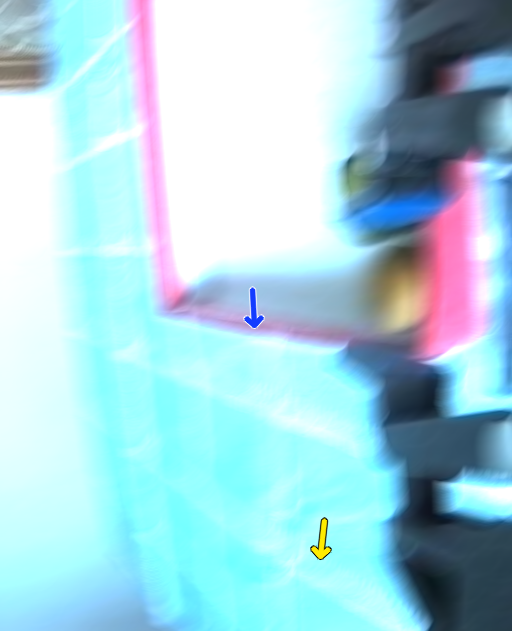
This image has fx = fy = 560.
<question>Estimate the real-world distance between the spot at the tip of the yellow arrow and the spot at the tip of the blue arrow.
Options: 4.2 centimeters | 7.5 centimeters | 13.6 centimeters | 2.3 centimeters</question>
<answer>13.6 centimeters</answer>
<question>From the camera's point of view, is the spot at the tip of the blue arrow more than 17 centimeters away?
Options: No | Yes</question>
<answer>Yes</answer>
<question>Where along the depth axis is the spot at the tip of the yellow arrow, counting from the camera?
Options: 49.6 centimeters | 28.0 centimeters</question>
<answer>28.0 centimeters</answer>
